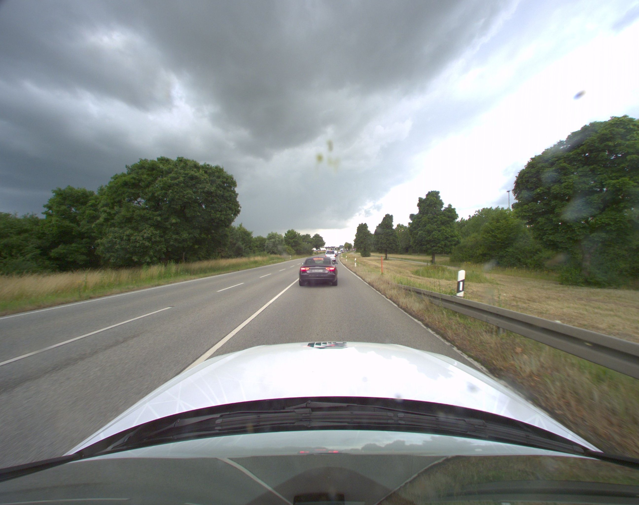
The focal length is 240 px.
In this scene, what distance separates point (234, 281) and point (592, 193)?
21.4 m

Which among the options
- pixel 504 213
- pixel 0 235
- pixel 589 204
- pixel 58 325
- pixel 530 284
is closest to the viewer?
pixel 58 325

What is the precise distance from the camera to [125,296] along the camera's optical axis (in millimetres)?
9294

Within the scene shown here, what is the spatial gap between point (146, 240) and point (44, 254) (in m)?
16.4

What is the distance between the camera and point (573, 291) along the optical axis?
44.8 feet

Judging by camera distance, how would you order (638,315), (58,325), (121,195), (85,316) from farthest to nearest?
(121,195) → (638,315) → (85,316) → (58,325)

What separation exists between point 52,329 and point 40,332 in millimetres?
168

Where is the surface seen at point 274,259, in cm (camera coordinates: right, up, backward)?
(-972, -155, -4713)

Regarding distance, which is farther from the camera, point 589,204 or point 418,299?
point 589,204

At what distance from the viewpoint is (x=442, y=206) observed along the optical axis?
32.4 m

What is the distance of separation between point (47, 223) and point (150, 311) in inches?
1120

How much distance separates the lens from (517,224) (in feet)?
105

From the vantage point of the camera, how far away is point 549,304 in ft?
35.6

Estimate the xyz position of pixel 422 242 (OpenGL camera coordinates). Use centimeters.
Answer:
(1343, 119, -3252)

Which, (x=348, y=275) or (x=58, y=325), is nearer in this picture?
(x=58, y=325)

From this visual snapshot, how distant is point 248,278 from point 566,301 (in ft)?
55.7

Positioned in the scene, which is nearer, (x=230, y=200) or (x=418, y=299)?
(x=418, y=299)

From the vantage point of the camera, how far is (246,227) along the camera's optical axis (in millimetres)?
53865

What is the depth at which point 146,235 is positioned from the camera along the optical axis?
17.5 metres

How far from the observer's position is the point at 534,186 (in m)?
15.7

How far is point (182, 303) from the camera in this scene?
7.54m

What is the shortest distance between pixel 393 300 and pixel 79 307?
9563 millimetres

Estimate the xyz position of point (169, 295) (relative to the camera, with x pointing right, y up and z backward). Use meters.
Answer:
(-5.94, -1.68, -9.17)
